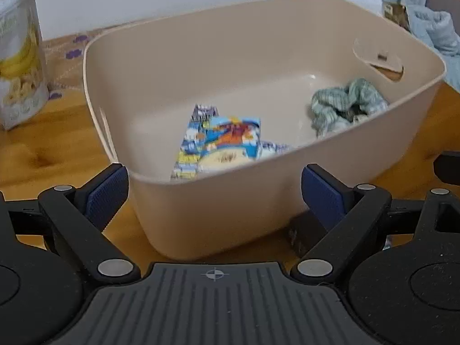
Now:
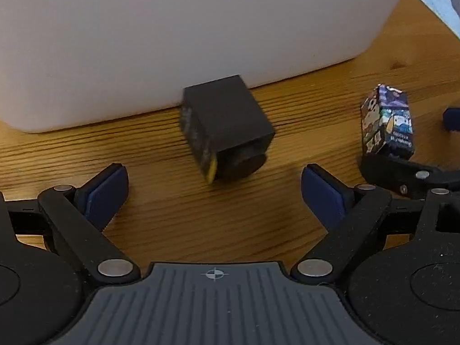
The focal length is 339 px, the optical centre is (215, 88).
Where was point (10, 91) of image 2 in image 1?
[187, 241]
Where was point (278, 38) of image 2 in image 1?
[347, 176]
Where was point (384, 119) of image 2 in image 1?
hidden
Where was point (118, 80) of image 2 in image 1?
[255, 223]
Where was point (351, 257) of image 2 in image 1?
on the gripper
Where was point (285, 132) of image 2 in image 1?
hidden
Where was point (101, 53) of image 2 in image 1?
[249, 213]
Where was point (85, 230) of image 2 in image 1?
on the gripper
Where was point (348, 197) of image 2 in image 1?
on the gripper
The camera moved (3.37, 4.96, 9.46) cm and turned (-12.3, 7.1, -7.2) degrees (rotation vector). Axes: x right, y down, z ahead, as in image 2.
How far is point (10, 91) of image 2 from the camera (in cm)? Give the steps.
Same point in image 1: (187, 241)
Lens distortion: too large to triangulate
Depth by eye ~ 12.9 cm
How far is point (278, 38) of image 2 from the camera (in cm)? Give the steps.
Same point in image 1: (347, 176)
Lens distortion: too large to triangulate
Depth by eye ~ 17.1 cm
